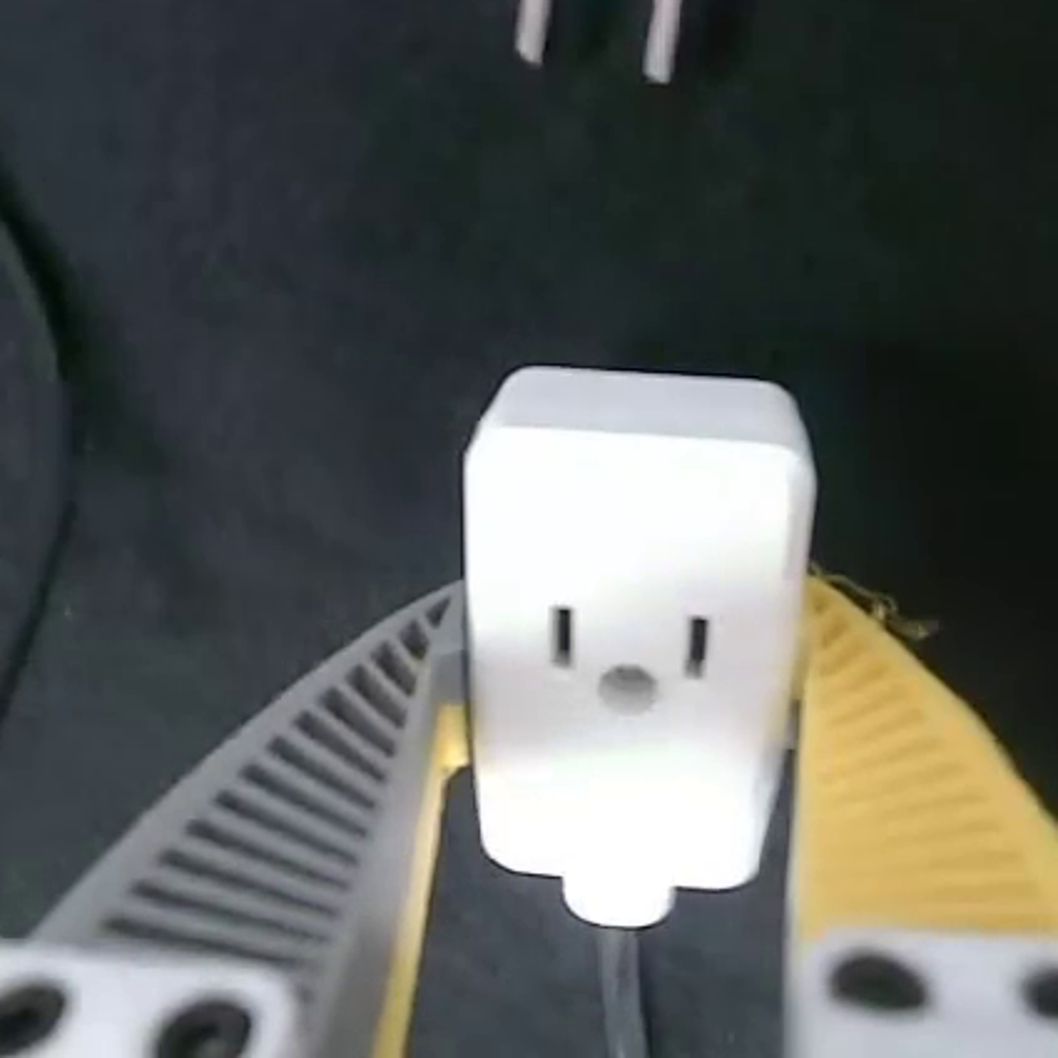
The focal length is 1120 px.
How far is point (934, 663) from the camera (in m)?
0.129
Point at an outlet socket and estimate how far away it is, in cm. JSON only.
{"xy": [641, 524], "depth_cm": 10.3}
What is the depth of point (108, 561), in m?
0.151
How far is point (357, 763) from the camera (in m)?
0.097
